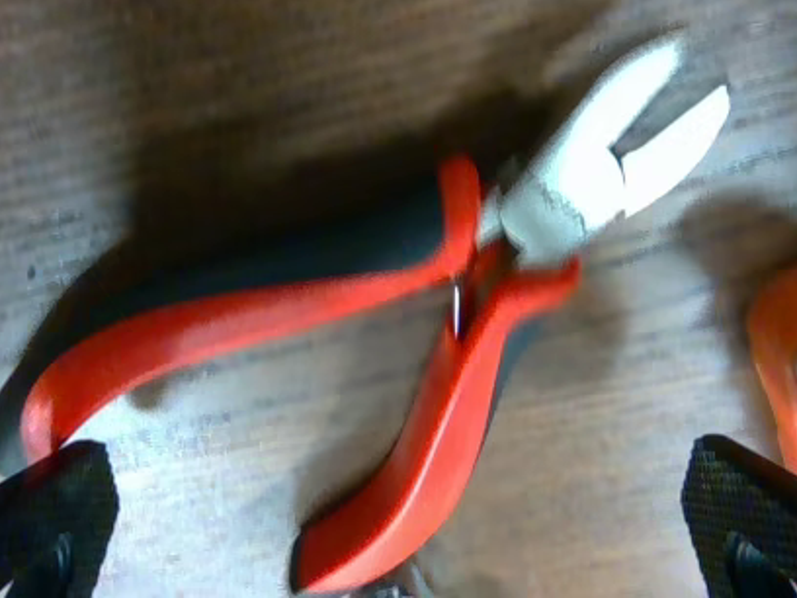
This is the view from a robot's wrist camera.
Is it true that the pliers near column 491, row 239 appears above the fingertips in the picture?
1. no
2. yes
2
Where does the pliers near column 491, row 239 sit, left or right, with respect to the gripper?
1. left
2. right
2
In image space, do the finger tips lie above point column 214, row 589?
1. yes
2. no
1
